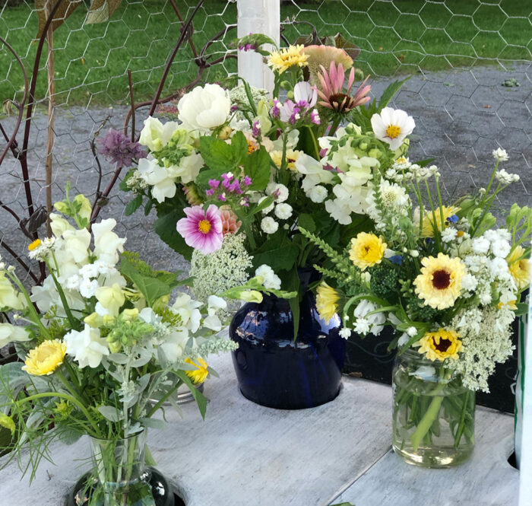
Query: Distance of the pink coneflower at pixel (337, 91) relative to the small white flower cluster at pixel (482, 343)? Use a full sentence.
Result: Measured in 3D, the distance from the small white flower cluster at pixel (482, 343) to the pink coneflower at pixel (337, 91) is 30.5 centimetres.
Query: please estimate depth for the small white flower cluster at pixel (482, 343)
Use a full sentence.
Result: The small white flower cluster at pixel (482, 343) lies at roughly 112.7 centimetres from the camera.
Query: Depth to the pink coneflower at pixel (337, 91), please. Use a full sentence.
Result: From the viewpoint of this photo, the pink coneflower at pixel (337, 91) is 119.9 centimetres away.
Query: whats closer to the camera the cobalt blue ceramic vase at pixel (286, 356) or the yellow marigold at pixel (440, 281)
Use a full sentence.
Result: Of the yellow marigold at pixel (440, 281) and the cobalt blue ceramic vase at pixel (286, 356), the one nearer the lens is the yellow marigold.
Query: Tell me how far into the scene the surface at (218, 362) sits, measured from the camera. Use a full sentence.
Result: In this image, the depth of the surface at (218, 362) is roughly 148.8 centimetres.
Query: Depth estimate for the clear glass vase at pixel (432, 413), please. Use a full sentence.
Result: The range from the camera to the clear glass vase at pixel (432, 413) is 119.4 centimetres.
